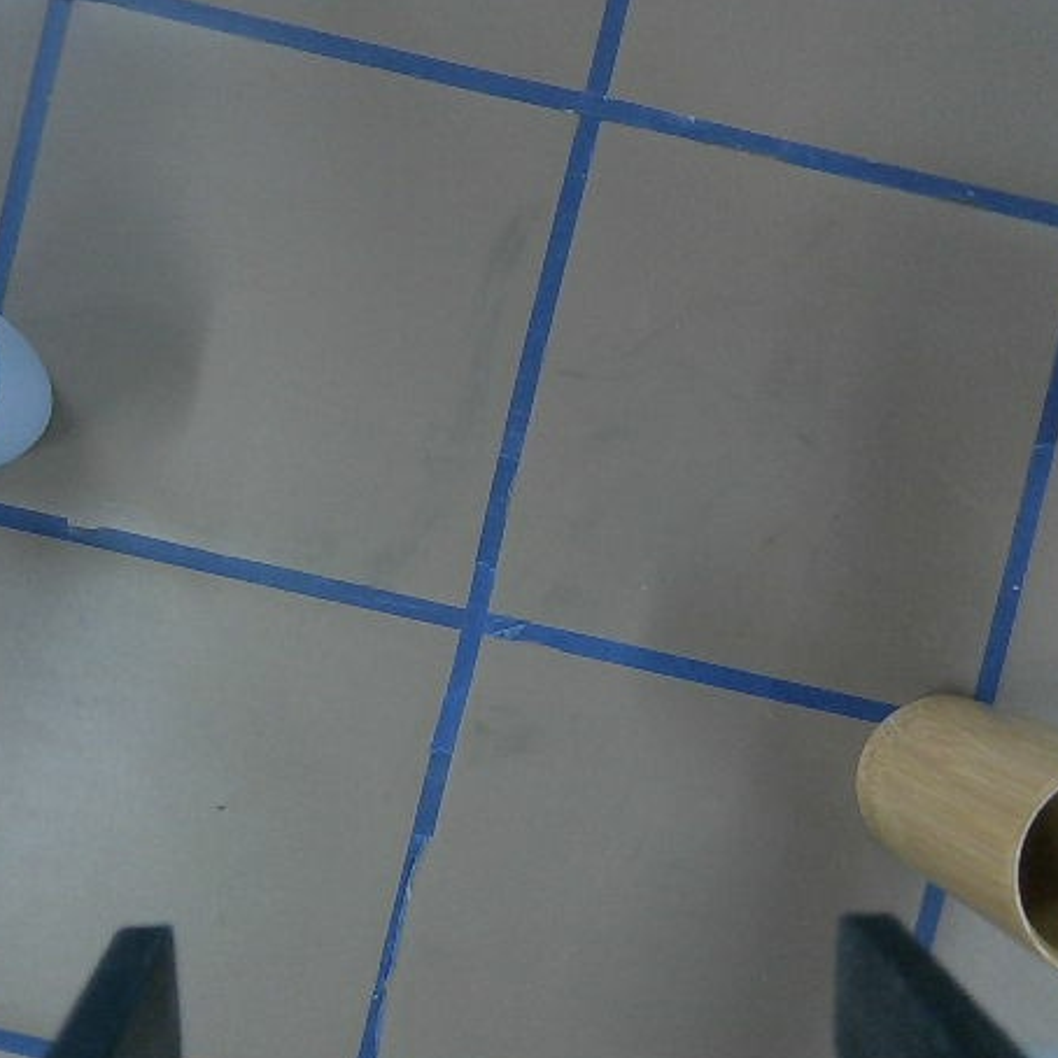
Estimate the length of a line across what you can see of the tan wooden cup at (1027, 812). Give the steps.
Physical size ~ 7.9 cm
Endpoints: (993, 921), (1055, 728)
Size in the image = sqrt((1055 - 993)**2 + (921 - 728)**2) = 203 px
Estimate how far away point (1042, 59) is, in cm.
48.5
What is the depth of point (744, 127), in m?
0.49
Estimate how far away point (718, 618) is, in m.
0.50
